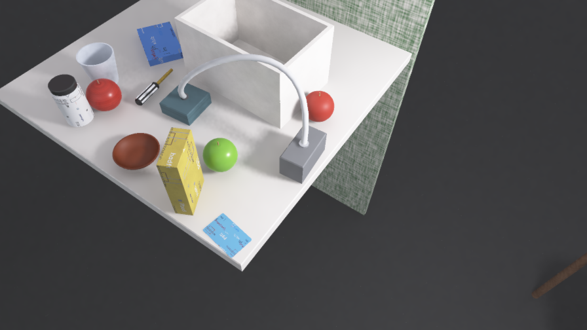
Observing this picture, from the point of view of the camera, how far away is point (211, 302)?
164.5 cm

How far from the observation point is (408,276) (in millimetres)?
1726

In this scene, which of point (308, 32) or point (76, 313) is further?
point (76, 313)

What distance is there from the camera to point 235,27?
114.8 cm

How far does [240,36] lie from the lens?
1175 mm

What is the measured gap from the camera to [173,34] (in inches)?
45.81

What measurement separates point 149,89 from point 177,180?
37.8 centimetres

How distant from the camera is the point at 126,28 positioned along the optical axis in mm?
1206

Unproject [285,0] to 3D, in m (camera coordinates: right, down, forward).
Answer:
(-0.023, -0.503, 1.305)

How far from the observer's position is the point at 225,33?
1.12 metres

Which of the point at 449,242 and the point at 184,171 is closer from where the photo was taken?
the point at 184,171

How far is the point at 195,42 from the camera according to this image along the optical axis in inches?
38.45

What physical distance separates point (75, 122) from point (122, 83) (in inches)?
6.53

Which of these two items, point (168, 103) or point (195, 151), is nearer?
point (195, 151)

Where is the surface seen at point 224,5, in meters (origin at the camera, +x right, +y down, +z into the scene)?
(-0.172, -0.398, 1.067)

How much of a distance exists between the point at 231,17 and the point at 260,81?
294 millimetres

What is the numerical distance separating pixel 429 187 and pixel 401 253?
377mm
